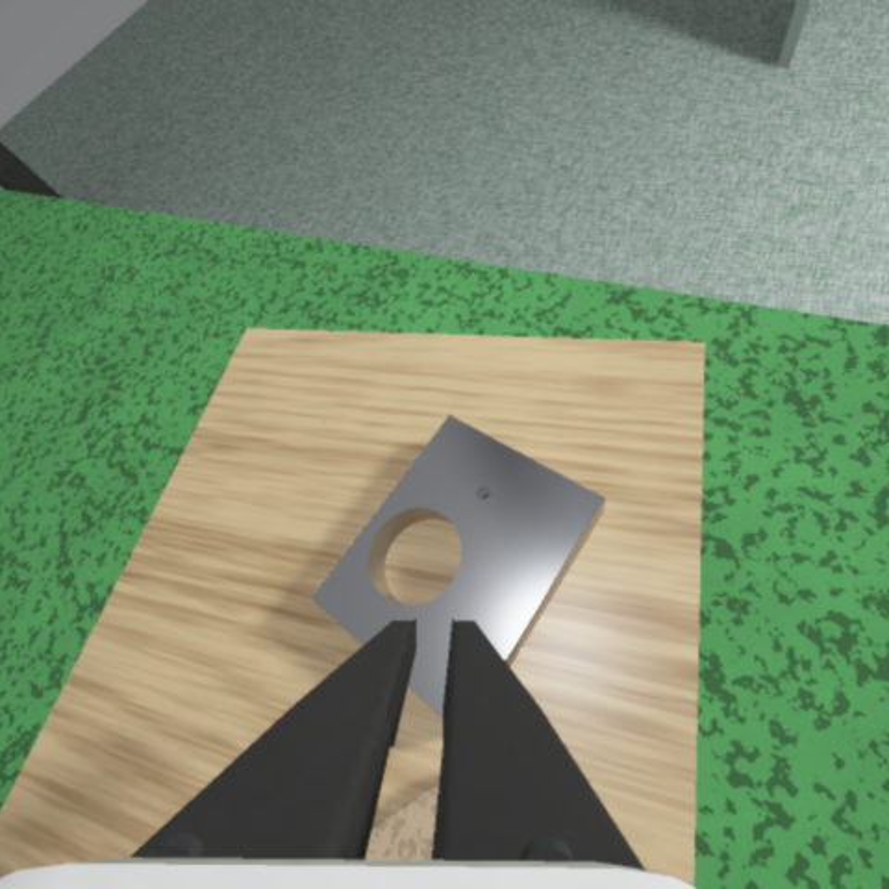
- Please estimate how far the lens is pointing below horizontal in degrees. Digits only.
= 59
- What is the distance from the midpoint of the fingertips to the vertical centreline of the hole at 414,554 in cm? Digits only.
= 4
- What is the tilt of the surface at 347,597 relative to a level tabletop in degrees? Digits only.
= 0
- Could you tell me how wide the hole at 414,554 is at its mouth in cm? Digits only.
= 4
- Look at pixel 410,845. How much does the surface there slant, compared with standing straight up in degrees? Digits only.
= 90
